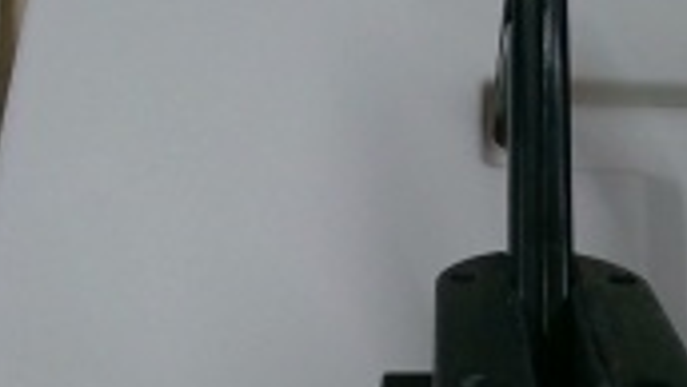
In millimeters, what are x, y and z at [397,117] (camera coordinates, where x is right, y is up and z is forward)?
(9, 12, 139)

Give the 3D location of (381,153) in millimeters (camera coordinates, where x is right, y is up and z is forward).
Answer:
(6, 6, 136)

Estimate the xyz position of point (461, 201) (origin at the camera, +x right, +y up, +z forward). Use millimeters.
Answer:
(18, -1, 131)

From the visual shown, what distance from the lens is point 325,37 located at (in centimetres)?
14.8

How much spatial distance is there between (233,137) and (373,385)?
0.151 ft

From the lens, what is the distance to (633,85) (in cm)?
14.0

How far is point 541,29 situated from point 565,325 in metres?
0.03

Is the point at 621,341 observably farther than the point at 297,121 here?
No

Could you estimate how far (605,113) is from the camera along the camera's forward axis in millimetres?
140

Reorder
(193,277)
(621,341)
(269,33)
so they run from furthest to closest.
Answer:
(269,33) → (193,277) → (621,341)

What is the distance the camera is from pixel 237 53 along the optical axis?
14.8 cm

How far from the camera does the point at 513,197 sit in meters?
0.10

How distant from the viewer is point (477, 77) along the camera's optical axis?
142 millimetres

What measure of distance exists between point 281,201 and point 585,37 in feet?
0.19

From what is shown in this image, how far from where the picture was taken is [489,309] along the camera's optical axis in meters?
0.09

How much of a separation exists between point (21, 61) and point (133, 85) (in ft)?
0.07

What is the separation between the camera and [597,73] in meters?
0.14

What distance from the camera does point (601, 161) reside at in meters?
0.14

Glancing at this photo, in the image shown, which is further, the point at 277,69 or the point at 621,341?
the point at 277,69

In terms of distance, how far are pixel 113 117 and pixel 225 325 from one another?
4.1 centimetres

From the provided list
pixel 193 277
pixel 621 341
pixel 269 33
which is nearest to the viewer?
pixel 621 341

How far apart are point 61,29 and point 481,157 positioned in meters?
0.07
